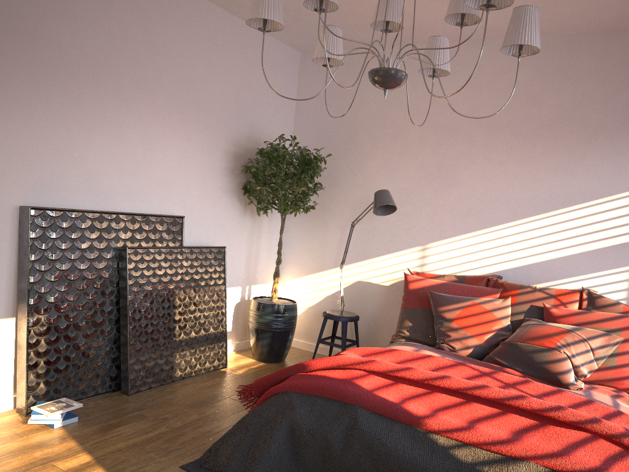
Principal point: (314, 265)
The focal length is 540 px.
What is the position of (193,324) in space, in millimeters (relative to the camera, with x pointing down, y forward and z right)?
(455, 4248, -943)

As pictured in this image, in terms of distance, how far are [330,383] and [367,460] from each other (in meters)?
0.45

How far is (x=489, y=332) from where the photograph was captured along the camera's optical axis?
147 inches

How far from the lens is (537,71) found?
424 cm

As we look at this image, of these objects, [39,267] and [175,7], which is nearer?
[39,267]

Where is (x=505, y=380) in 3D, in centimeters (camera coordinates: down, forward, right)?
(59, 283, 99)

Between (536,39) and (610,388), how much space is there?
2.16 meters

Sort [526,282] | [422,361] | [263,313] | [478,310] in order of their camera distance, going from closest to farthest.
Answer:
[422,361], [478,310], [526,282], [263,313]

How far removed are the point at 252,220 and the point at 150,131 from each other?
1.41 metres

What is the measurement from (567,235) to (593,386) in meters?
1.32

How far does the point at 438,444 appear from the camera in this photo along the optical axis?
242 cm

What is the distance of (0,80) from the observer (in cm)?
299

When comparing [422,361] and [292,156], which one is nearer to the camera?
[422,361]

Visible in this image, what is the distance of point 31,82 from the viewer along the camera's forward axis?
3142 millimetres

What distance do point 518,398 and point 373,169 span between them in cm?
295

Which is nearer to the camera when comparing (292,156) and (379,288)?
(292,156)

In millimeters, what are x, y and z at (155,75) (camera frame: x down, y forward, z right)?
(-1363, 3891, -1136)

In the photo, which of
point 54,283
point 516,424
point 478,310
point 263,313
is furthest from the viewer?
point 263,313

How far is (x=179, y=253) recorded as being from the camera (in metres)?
4.11

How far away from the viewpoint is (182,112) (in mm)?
4154

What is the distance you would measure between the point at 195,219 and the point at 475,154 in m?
2.37

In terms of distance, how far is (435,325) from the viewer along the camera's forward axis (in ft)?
12.8

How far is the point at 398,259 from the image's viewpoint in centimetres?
489
